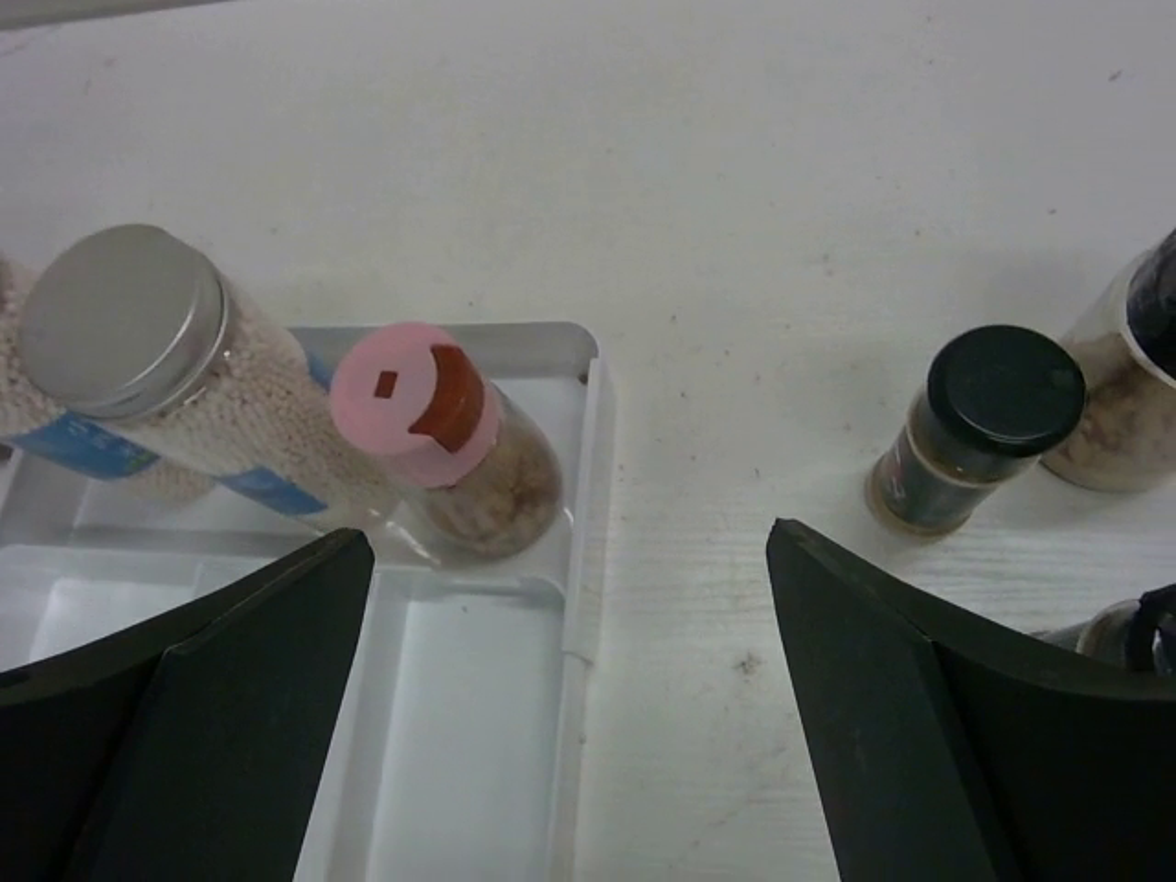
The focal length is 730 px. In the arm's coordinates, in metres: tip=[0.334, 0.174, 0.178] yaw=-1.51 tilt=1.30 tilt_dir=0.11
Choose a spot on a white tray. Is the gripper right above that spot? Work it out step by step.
White tray: pixel (451, 780)
Where the gripper would land: (650, 654)
Gap right in the picture ≈ -0.080 m
Gap up in the picture ≈ -0.046 m
Picture right, in the arm's axes = (cos(yaw), sin(yaw)) = (cos(-1.51), sin(-1.51)) = (0.061, -0.998)
Picture up, in the arm's axes = (-sin(yaw), cos(yaw)) = (0.998, 0.061)
Move = gap right × picture right + gap up × picture up = -0.080 × (0.061, -0.998) + (-0.046) × (0.998, 0.061) = (-0.051, 0.077) m
Target = tip + move = (0.334, 0.174) + (-0.051, 0.077) = (0.283, 0.251) m
Length of the move = √((-0.051)² + 0.077²) = 0.092 m
Lined up (within 0.02 m)? 0.092 ≥ 0.02, so no
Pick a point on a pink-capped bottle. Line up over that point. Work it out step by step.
Pink-capped bottle: pixel (474, 467)
Where the gripper would land: (650, 654)
Gap right in the picture ≈ -0.048 m
Gap up in the picture ≈ 0.051 m
Picture right, in the arm's axes = (cos(yaw), sin(yaw)) = (cos(-1.51), sin(-1.51)) = (0.061, -0.998)
Picture up, in the arm's axes = (-sin(yaw), cos(yaw)) = (0.998, 0.061)
Move = gap right × picture right + gap up × picture up = -0.048 × (0.061, -0.998) + 0.051 × (0.998, 0.061) = (0.048, 0.051) m
Target = tip + move = (0.334, 0.174) + (0.048, 0.051) = (0.382, 0.225) m
Length of the move = √(0.048² + 0.051²) = 0.070 m
Lined up before the move (within 0.02 m)? 0.070 ≥ 0.02, so no
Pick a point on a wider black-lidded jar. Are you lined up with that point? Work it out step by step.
Wider black-lidded jar: pixel (1002, 399)
Where the gripper would land: (650, 654)
Gap right in the picture ≈ 0.112 m
Gap up in the picture ≈ 0.049 m
Picture right, in the arm's axes = (cos(yaw), sin(yaw)) = (cos(-1.51), sin(-1.51)) = (0.061, -0.998)
Picture up, in the arm's axes = (-sin(yaw), cos(yaw)) = (0.998, 0.061)
Move = gap right × picture right + gap up × picture up = 0.112 × (0.061, -0.998) + 0.049 × (0.998, 0.061) = (0.056, -0.109) m
Target = tip + move = (0.334, 0.174) + (0.056, -0.109) = (0.390, 0.065) m
Length of the move = √(0.056² + (-0.109)²) = 0.123 m
Lined up (within 0.02 m)? 0.123 ≥ 0.02, so no
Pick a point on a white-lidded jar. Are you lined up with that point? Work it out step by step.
White-lidded jar: pixel (140, 339)
Where the gripper would land: (650, 654)
Gap right in the picture ≈ -0.119 m
Gap up in the picture ≈ 0.064 m
Picture right, in the arm's axes = (cos(yaw), sin(yaw)) = (cos(-1.51), sin(-1.51)) = (0.061, -0.998)
Picture up, in the arm's axes = (-sin(yaw), cos(yaw)) = (0.998, 0.061)
Move = gap right × picture right + gap up × picture up = -0.119 × (0.061, -0.998) + 0.064 × (0.998, 0.061) = (0.057, 0.123) m
Target = tip + move = (0.334, 0.174) + (0.057, 0.123) = (0.391, 0.297) m
Length of the move = √(0.057² + 0.123²) = 0.136 m
Lined up (within 0.02 m)? 0.136 ≥ 0.02, so no
